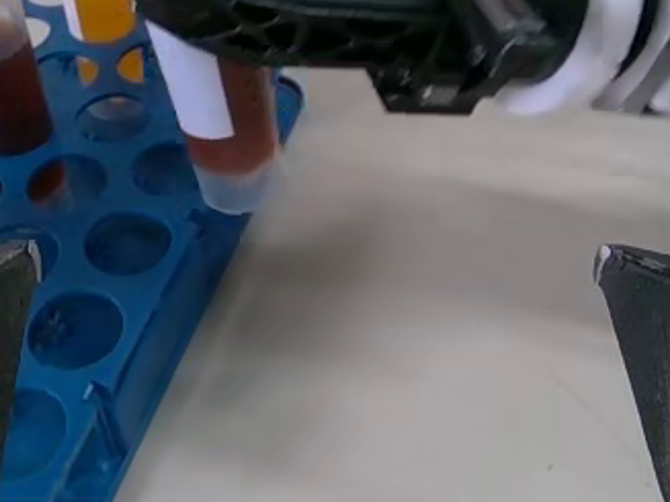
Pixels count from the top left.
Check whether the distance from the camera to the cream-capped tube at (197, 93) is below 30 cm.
yes

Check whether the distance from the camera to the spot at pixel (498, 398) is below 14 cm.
no

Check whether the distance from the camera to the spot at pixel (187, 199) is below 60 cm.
yes

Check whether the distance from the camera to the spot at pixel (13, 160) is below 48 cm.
yes

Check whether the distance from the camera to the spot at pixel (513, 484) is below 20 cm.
no

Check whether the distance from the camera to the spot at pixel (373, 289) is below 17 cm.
no

